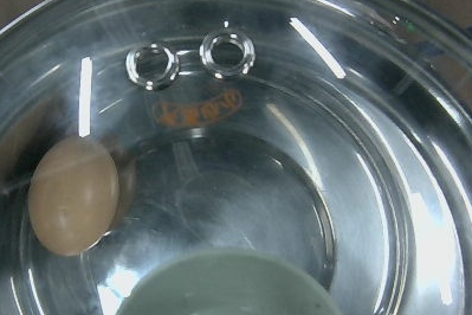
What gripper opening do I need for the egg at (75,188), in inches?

That'd be about 1.4 in.

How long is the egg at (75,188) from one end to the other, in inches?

around 2.0 in

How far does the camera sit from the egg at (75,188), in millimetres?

The depth is 223 mm.

